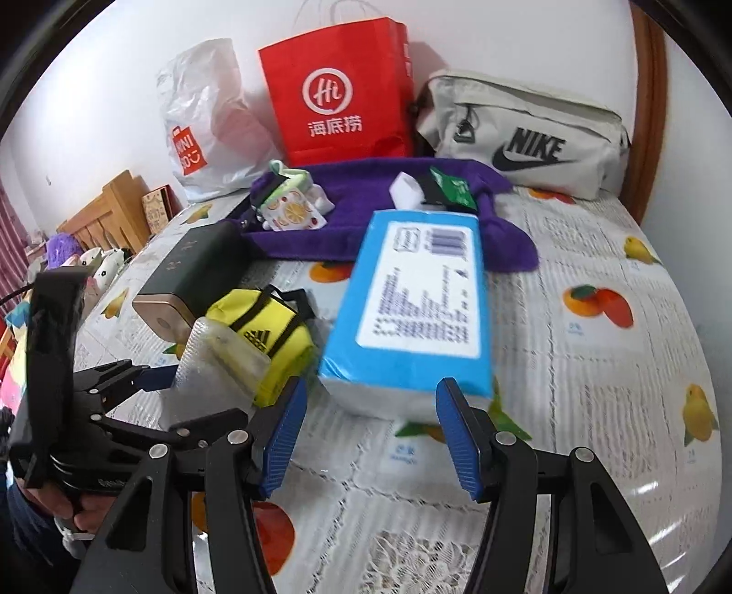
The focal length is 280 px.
which direction does the yellow mini bag at x=260, y=316 need to be dragged to reach the blue rectangular tissue pack, right or left?
Answer:
Right.
To place the yellow mini bag at x=260, y=316 at the purple towel at x=357, y=186, would a person move it down or up in the picture?
Answer:
Up.
Looking at the blue rectangular tissue pack, would the yellow mini bag at x=260, y=316 have to come closer to the camera or go farther from it to end up there?
Answer:
Closer.
Which direction in the image, down or up, should the purple towel at x=357, y=186 be moved toward the blue rectangular tissue pack?
Answer:
Down.
Answer farther or closer: relative to the camera, which way must the yellow mini bag at x=260, y=316 move to reach the purple towel at x=357, y=186?
Answer:
Farther.
